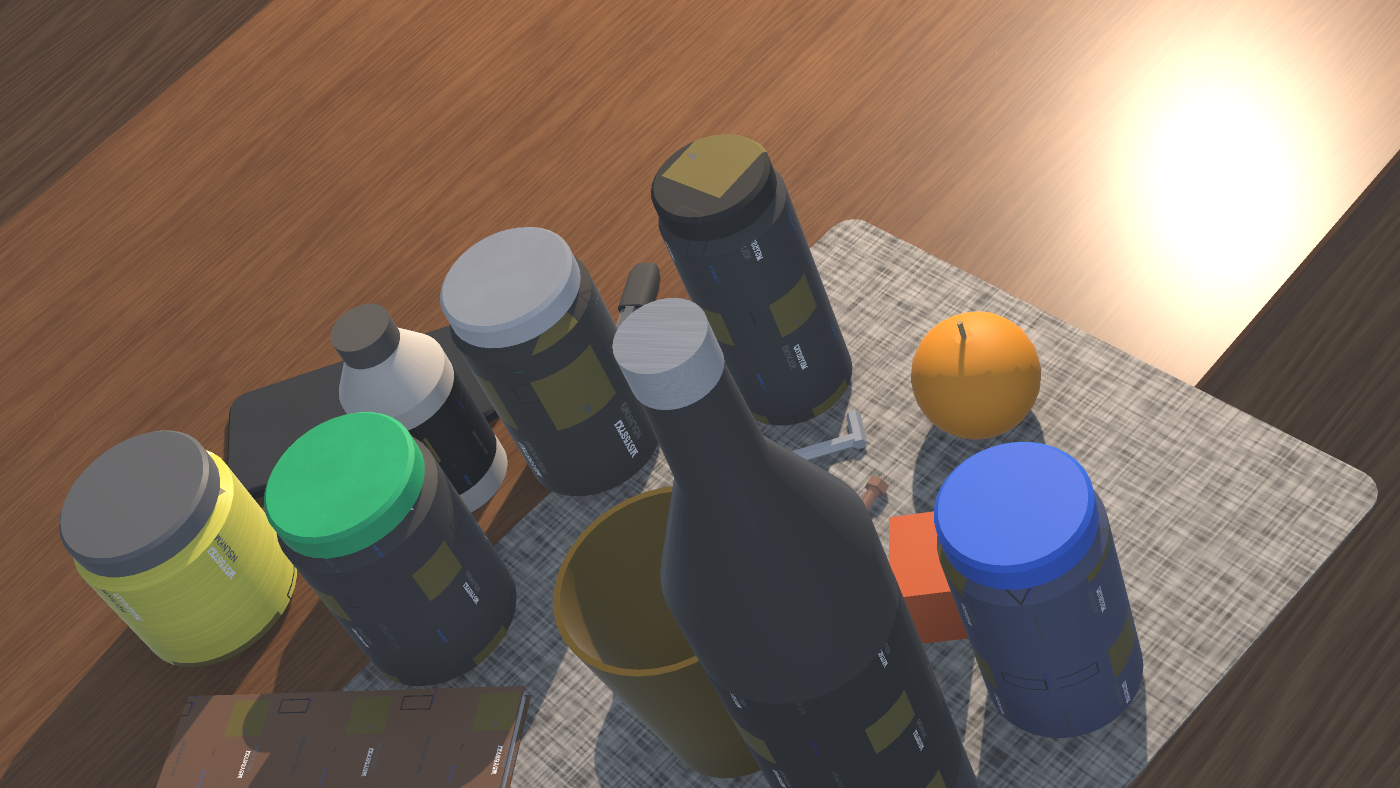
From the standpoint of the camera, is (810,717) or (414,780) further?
(414,780)

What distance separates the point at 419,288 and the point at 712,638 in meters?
0.504

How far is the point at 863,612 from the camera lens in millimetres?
639

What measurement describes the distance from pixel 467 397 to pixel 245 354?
0.216m

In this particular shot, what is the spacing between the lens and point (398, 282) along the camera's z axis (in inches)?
43.24

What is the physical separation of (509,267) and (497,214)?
241 millimetres

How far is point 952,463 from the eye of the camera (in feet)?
2.922

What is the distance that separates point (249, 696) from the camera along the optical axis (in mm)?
919

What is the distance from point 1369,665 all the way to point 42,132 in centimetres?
195.3

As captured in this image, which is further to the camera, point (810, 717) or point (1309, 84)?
point (1309, 84)

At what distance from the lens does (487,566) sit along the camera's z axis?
0.882 m

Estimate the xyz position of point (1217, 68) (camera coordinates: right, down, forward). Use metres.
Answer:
(0.273, -0.172, 1.006)

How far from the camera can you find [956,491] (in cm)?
72.2

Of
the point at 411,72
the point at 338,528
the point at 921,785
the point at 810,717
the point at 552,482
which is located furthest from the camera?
the point at 411,72

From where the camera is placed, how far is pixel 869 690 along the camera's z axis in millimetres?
662

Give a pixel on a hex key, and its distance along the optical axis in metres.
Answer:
(839,442), 0.911 metres

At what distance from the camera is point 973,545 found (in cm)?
70.4

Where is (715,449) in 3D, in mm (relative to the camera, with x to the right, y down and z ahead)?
(5, 17, 588)
